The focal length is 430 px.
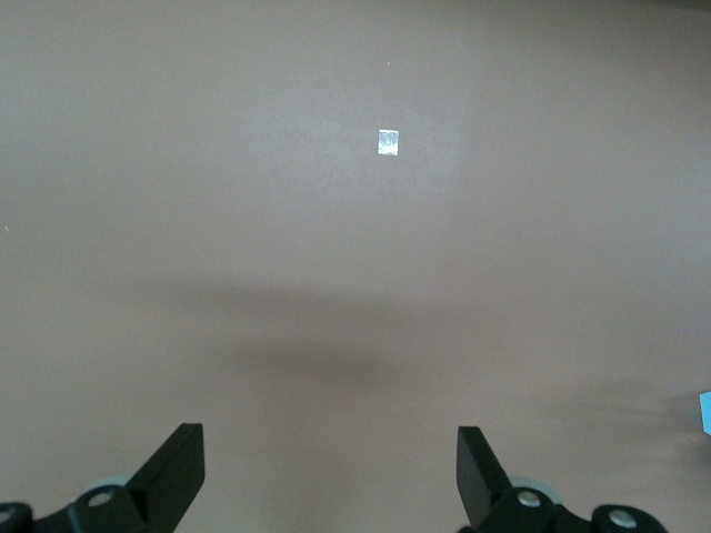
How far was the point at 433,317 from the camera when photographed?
0.568 m

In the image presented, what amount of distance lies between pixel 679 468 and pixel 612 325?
248 millimetres

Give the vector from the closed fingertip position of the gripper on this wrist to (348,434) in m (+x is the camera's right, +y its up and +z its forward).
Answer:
(-0.004, -0.161, 0.422)

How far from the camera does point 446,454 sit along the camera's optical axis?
0.598 m

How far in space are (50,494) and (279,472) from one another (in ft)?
1.005

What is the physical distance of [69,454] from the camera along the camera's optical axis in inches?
22.36

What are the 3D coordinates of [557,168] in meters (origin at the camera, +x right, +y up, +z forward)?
(0.253, 0.132, 0.547)

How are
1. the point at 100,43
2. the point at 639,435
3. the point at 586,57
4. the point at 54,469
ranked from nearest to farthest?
the point at 100,43
the point at 586,57
the point at 54,469
the point at 639,435

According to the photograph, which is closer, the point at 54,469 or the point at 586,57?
the point at 586,57

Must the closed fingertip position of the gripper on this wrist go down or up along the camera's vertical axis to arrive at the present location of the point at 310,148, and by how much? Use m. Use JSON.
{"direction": "up", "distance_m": 0.213}

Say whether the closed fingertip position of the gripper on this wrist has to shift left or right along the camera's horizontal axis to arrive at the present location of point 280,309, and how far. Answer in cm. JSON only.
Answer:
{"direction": "left", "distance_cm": 9.1}

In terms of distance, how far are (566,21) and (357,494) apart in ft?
2.211

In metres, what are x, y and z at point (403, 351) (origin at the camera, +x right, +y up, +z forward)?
(0.060, -0.107, 0.573)

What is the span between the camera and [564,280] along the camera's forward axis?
571mm

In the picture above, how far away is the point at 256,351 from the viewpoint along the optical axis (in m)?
0.561

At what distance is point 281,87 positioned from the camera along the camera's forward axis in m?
0.514

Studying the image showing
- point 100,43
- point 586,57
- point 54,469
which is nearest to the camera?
point 100,43

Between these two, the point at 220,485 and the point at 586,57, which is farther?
the point at 220,485

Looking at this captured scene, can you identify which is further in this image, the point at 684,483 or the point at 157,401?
the point at 684,483

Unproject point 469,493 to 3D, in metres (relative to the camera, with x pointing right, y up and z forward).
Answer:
(0.035, -0.070, 0.134)

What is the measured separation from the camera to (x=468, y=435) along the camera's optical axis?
0.144 m

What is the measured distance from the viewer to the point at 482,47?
20.47 inches

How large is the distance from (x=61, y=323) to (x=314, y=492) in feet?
1.318

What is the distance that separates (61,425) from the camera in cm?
56.1

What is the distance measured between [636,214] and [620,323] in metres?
0.148

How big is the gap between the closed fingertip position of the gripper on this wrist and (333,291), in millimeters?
393

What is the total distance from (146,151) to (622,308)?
2.129 feet
